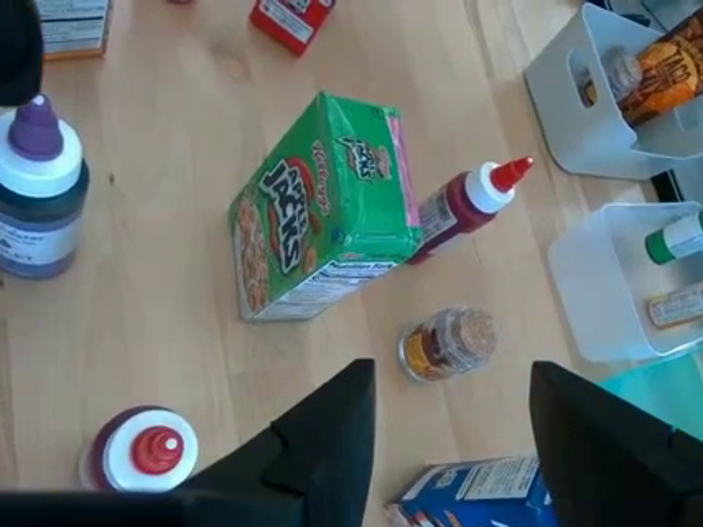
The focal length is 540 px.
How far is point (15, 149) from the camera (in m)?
0.175
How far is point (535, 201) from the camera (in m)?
0.489
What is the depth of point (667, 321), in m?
0.524
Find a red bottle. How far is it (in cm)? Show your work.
Pixel: (465, 205)
Endpoints: (451, 181), (481, 227)
Apparent size = sqrt((481 - 451)^2 + (227 - 181)^2) = 55 px
Actual size ≈ 3.3 cm
Depth = focal length * actual size / apparent size = 540 * 3.3 / 55 = 32.4 cm
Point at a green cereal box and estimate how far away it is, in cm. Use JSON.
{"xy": [321, 211], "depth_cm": 22.7}
